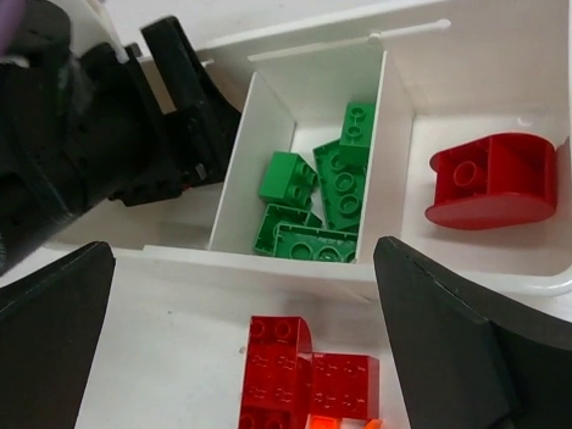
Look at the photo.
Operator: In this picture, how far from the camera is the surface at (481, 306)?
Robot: 9.2 cm
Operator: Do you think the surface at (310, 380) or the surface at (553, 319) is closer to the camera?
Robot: The surface at (553, 319)
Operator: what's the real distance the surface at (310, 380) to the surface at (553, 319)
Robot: 19.4 cm
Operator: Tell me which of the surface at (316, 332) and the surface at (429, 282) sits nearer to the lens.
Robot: The surface at (429, 282)
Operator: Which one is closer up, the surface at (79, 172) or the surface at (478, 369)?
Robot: The surface at (478, 369)
